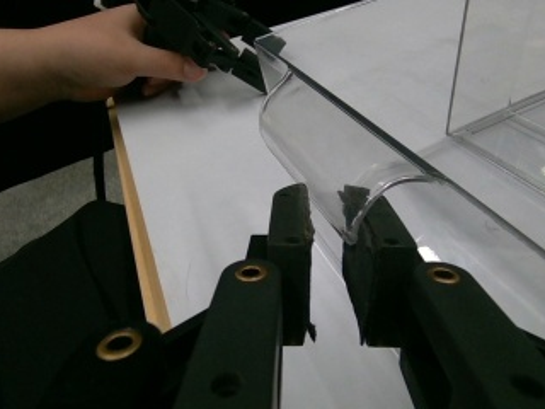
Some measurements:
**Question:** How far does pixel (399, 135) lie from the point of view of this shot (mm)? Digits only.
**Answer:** 257

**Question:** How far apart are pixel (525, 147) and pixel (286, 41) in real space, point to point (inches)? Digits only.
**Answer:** 11.2

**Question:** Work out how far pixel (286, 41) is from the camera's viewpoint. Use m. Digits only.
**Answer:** 0.424

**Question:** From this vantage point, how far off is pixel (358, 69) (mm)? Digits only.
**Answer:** 346

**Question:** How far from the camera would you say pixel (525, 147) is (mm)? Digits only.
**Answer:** 232

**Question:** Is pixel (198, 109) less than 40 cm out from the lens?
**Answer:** yes

